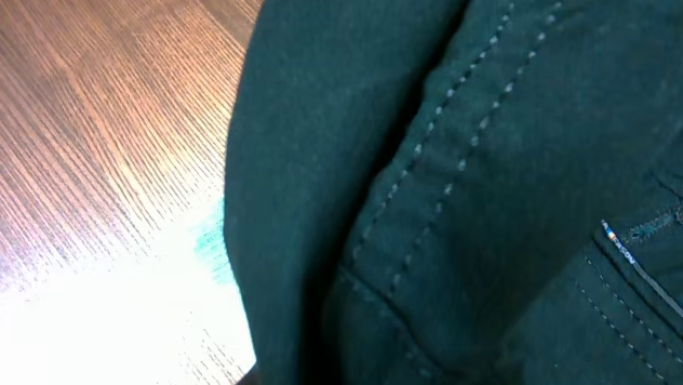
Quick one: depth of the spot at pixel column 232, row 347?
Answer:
17.4 centimetres
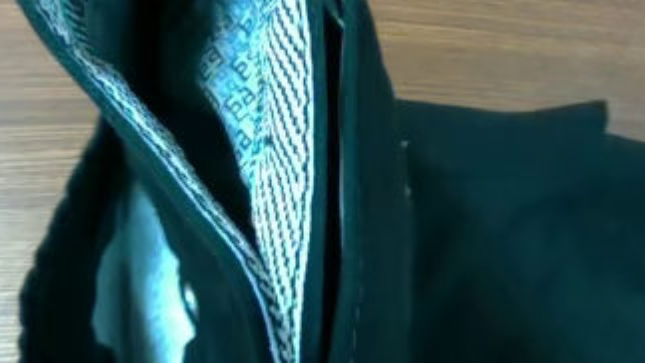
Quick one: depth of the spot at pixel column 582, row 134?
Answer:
38.7 centimetres
